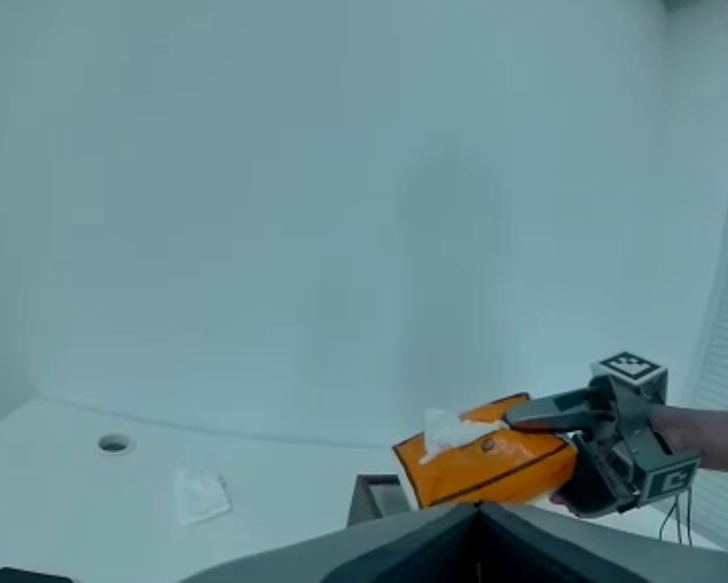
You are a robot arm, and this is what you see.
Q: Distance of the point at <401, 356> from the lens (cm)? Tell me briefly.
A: Close to 59 centimeters.
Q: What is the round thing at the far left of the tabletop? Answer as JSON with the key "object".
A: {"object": "a round hole in the tabletop with a rim, like a cable hole"}
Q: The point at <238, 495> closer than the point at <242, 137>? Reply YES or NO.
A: YES
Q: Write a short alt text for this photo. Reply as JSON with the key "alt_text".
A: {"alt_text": "A hand wearing a dark gripper device holds an orange pack of tissues above a white table, with a loose white tissue lying to the left."}
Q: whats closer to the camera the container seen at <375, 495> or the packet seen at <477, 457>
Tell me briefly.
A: Should be the packet.
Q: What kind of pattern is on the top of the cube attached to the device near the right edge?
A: It has a black and white square marker pattern, like a blocky printed code.
